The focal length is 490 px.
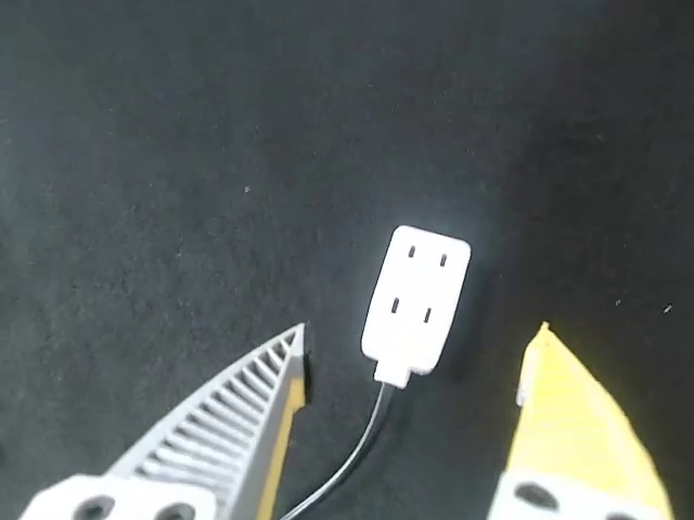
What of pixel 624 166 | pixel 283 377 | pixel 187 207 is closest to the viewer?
pixel 283 377

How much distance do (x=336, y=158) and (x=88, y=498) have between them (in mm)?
180

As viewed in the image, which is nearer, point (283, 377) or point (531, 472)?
point (531, 472)

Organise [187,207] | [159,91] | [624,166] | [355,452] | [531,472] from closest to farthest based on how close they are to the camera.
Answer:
[531,472], [355,452], [624,166], [187,207], [159,91]

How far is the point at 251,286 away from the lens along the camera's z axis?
0.709 feet

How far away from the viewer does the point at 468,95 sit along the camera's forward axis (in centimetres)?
22.9

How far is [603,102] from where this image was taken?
216mm

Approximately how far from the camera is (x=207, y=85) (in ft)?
0.838

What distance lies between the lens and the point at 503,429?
0.181m

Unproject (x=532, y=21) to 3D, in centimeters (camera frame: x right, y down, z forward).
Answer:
(9.4, -11.0, 23.6)

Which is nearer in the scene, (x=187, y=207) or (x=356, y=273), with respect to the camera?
(x=356, y=273)

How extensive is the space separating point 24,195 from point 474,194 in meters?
0.222

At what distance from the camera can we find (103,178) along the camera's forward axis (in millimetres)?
248

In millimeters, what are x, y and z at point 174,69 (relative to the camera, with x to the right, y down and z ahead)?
(-85, -97, 263)

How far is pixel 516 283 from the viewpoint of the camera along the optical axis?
0.198m

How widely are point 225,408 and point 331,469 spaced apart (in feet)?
0.347

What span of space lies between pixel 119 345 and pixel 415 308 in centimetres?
13.2

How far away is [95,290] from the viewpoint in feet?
0.748

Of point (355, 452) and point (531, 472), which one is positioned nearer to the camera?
point (531, 472)

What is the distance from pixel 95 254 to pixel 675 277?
24.7 centimetres

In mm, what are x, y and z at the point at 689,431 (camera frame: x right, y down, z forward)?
(124, 62, 171)

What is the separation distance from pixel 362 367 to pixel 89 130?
0.188 m

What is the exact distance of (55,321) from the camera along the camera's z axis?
0.742 feet
